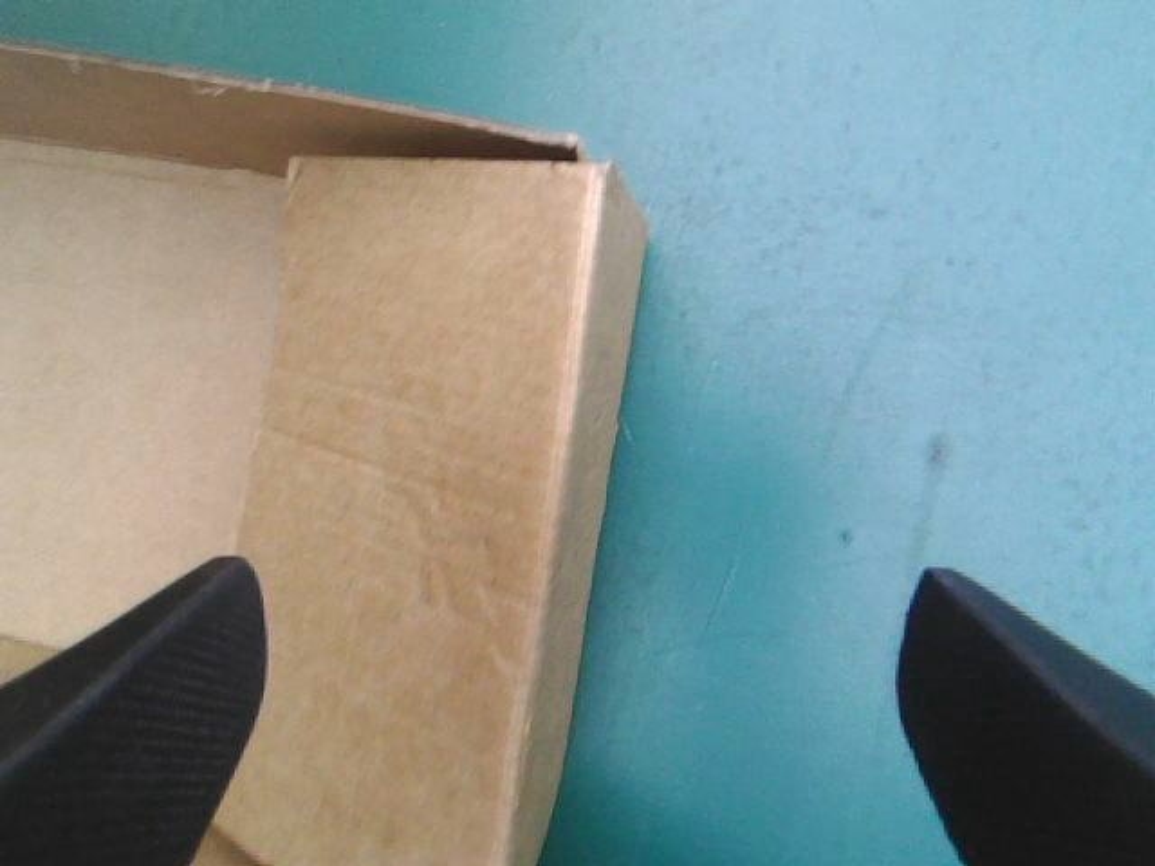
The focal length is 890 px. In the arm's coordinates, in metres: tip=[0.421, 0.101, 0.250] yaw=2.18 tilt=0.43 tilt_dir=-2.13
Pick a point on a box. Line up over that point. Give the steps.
Box: pixel (403, 350)
Where the gripper would land: (666, 510)
Error right in the image ≈ -0.058 m
Error up in the image ≈ 0.044 m
Image right, in the arm's axes = (cos(yaw), sin(yaw)) = (cos(2.18), sin(2.18)) = (-0.572, 0.820)
Image up, in the arm's axes = (-sin(yaw), cos(yaw)) = (-0.820, -0.572)
Move = error right × image right + error up × image up = -0.058 × (-0.572, 0.820) + 0.044 × (-0.820, -0.572) = (-0.003, -0.073) m
New position = tip + move = (0.421, 0.101) + (-0.003, -0.073) = (0.418, 0.028) m
Distance to move = √((-0.003)² + (-0.073)²) = 0.073 m
Lined up already (within 0.02 m)? 0.073 ≥ 0.02, so no
